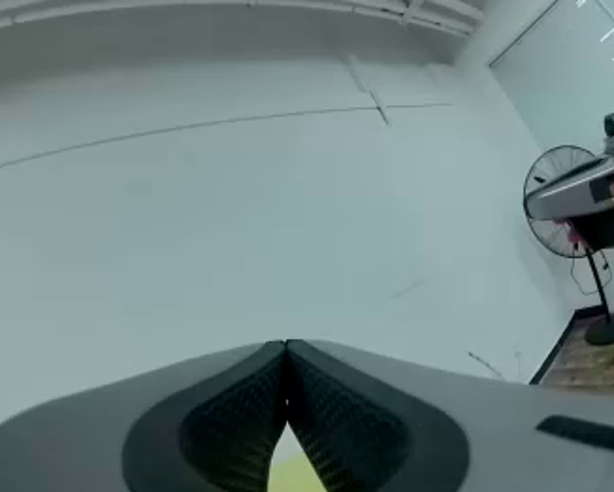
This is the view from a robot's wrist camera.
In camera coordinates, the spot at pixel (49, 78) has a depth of 959 millimetres.
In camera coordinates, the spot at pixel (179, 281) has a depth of 1018 millimetres.
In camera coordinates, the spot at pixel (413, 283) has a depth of 1431 millimetres.
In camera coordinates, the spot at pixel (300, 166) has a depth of 1370 millimetres.
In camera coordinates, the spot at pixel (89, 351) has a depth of 823 millimetres.
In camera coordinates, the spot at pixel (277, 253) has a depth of 1206 millimetres.
